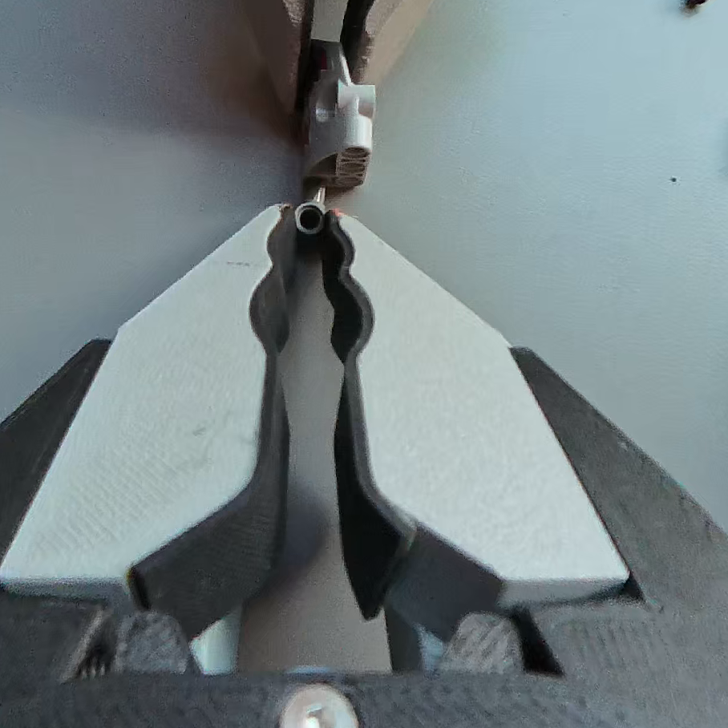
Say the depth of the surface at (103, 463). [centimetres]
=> 7.6 cm
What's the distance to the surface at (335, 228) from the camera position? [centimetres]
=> 12.5 cm
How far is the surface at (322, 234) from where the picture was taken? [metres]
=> 0.138 m
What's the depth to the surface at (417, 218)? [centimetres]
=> 15.3 cm
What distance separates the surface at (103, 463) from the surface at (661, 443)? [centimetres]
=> 11.9 cm
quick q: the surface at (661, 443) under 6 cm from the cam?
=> no
